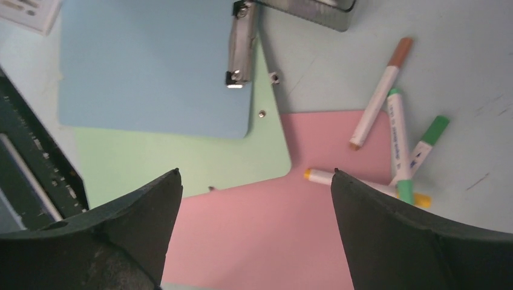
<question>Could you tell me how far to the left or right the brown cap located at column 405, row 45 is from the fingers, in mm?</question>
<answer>Right by 146 mm</answer>
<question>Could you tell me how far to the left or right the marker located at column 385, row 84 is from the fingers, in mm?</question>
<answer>Right by 130 mm</answer>
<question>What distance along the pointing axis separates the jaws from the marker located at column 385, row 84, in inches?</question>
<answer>5.1 in</answer>
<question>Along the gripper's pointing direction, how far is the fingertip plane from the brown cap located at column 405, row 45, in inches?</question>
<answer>6.2 in</answer>
